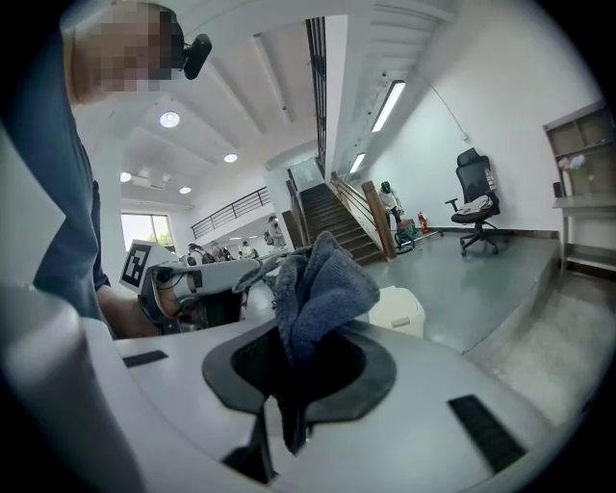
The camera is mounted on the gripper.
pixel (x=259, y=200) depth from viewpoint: 22.0 feet.
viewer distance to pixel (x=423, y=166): 6.8 feet.
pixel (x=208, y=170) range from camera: 19.5 feet.
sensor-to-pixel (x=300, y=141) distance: 19.9 feet.
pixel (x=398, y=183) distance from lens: 10.0 feet.
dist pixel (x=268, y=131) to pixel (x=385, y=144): 17.4 feet.
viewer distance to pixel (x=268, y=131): 18.3 feet.
